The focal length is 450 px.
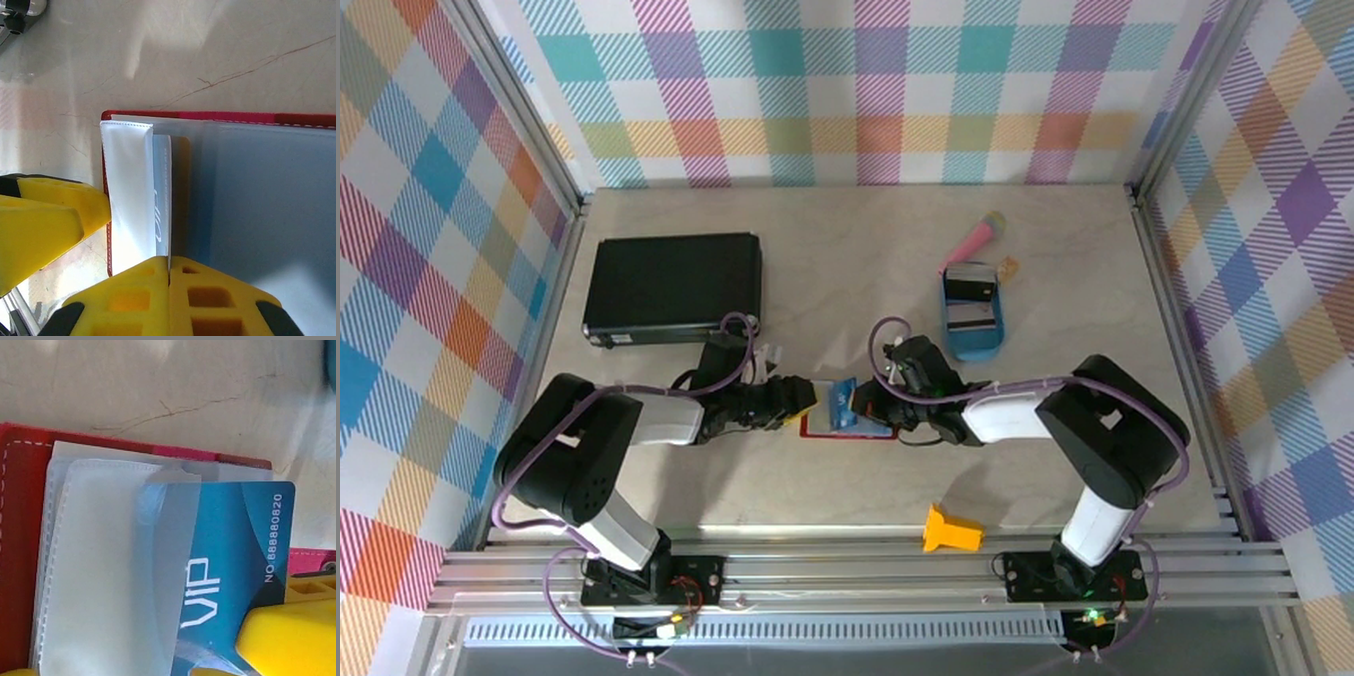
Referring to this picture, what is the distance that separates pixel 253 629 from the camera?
0.14 metres

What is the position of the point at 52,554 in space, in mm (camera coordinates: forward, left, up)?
(88, 23, -9)

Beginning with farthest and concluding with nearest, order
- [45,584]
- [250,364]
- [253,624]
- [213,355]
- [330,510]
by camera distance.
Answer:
[330,510]
[250,364]
[213,355]
[253,624]
[45,584]

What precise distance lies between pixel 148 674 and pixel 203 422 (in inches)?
3.40

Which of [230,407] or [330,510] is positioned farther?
[330,510]

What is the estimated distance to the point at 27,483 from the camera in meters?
0.08

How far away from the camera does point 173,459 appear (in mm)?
124

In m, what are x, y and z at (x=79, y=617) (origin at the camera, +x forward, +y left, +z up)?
(0.097, 0.020, -0.024)

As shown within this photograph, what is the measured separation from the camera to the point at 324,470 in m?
0.33

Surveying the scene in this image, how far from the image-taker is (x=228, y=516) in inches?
4.97

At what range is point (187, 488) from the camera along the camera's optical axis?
120 millimetres

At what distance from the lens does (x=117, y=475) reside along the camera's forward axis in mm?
100

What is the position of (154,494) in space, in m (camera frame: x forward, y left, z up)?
(0.114, 0.004, 0.003)

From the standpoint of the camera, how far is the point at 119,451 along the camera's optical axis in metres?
0.10

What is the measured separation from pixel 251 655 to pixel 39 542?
81mm

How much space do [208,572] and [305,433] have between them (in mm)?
174

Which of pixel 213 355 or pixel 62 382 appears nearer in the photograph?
pixel 62 382

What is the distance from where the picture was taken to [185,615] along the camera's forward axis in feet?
0.41

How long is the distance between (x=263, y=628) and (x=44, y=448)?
8.7 cm

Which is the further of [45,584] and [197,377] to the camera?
[197,377]

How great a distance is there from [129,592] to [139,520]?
0.02 metres

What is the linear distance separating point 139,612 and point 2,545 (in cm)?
4.7

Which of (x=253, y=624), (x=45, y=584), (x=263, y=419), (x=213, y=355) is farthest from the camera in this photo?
(x=263, y=419)
